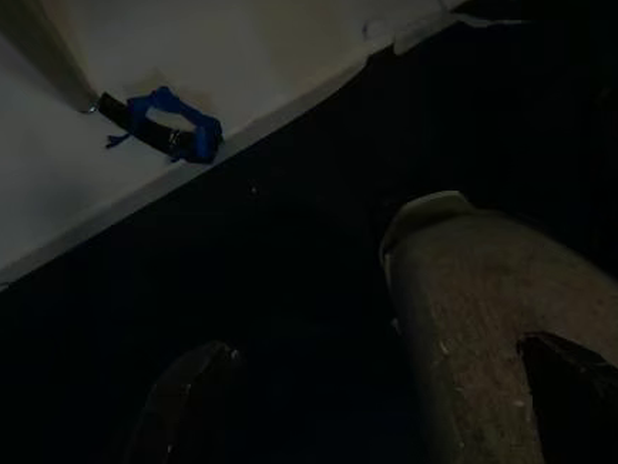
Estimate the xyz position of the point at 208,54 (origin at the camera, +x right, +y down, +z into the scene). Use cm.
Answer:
(-8.5, -15.0, 50.6)

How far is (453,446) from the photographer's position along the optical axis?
113 millimetres

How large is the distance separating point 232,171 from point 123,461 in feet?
1.647

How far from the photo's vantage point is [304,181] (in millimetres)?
572

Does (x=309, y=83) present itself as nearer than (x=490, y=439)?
No

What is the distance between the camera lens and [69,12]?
498 mm

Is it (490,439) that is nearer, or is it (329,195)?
(490,439)

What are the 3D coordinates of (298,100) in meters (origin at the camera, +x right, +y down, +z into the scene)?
(-0.009, -0.116, 0.525)

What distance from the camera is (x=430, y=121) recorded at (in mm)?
583

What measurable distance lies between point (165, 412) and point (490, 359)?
0.076 meters

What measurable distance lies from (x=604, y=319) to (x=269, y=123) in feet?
1.384

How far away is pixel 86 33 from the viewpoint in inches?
19.65

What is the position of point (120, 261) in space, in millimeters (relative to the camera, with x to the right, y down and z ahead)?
(-182, 29, 564)

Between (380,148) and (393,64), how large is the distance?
0.083m

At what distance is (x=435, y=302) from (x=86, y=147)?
0.406m

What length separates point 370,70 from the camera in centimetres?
57.6

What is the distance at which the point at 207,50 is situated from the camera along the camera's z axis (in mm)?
505

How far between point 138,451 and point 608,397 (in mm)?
66

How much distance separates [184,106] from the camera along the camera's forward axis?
503mm

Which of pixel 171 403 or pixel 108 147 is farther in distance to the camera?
pixel 108 147

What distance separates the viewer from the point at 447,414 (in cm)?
12.0
